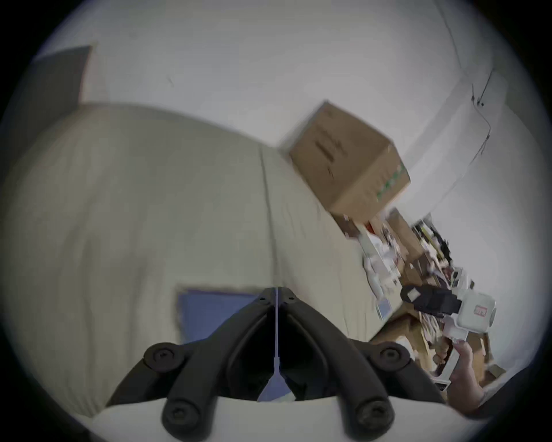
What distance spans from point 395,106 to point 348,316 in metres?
1.59

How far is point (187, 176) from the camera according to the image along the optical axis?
1.511ft

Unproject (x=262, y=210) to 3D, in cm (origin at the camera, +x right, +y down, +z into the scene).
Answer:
(-4.8, -3.8, 55.5)

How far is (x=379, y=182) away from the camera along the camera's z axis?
0.73m

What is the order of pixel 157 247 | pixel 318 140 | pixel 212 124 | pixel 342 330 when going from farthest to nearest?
pixel 318 140
pixel 212 124
pixel 342 330
pixel 157 247

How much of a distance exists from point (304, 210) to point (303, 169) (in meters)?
0.47

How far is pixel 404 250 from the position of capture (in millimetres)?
1230

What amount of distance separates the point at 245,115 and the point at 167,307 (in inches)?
39.73

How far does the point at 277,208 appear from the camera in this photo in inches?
24.60

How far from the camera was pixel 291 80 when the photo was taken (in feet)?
2.42

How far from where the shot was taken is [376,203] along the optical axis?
874mm

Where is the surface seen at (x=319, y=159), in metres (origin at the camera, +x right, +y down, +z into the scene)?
(0.279, -0.401, 0.976)

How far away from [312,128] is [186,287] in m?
1.20

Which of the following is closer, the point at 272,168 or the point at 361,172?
the point at 361,172

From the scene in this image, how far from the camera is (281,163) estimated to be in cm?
108.3

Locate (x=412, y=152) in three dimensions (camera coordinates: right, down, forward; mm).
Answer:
(1473, -755, 1259)

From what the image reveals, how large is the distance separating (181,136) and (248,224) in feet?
1.86

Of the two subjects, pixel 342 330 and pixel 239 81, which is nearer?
pixel 342 330

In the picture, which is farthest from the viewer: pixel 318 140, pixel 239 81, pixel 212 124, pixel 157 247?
pixel 318 140

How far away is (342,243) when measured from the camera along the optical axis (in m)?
0.74

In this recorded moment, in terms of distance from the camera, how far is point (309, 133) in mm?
1068

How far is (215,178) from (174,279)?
38.8cm

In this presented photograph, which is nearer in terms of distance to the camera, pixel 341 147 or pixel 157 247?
pixel 157 247
